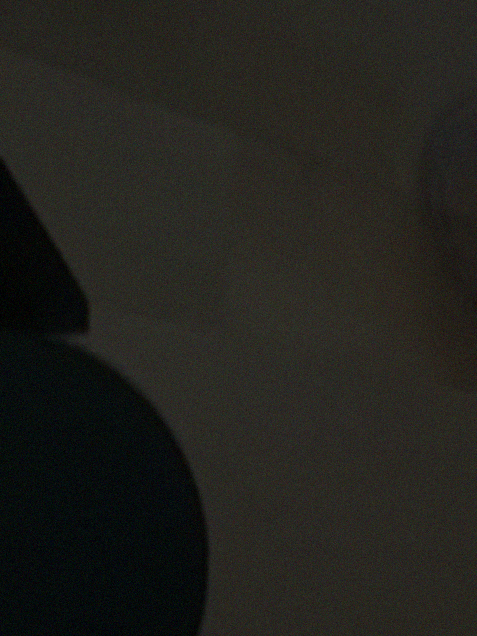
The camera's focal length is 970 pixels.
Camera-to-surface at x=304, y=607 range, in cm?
22.6 centimetres
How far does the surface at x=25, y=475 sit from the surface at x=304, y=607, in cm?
15.2 centimetres
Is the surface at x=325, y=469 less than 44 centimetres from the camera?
Yes
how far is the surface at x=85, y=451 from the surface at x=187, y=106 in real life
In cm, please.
14.9 centimetres
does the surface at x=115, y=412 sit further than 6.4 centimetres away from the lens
Yes
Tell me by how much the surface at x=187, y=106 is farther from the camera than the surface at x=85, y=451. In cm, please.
13.6 centimetres
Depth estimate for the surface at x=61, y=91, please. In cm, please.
21.0 centimetres
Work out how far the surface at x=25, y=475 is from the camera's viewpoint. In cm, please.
8.9 centimetres
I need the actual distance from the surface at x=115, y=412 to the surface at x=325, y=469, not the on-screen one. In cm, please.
14.8 centimetres
